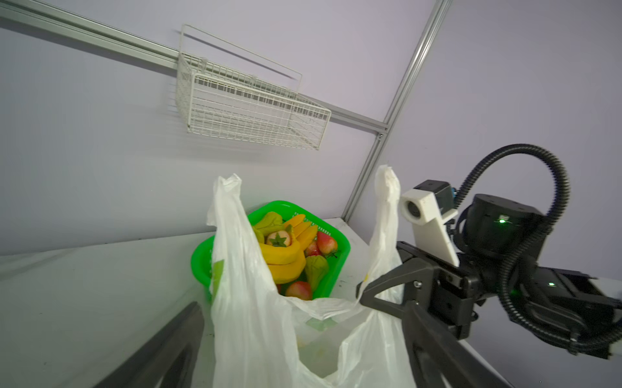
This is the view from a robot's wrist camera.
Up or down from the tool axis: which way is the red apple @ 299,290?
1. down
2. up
1
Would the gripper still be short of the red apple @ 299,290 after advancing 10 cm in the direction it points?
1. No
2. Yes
2
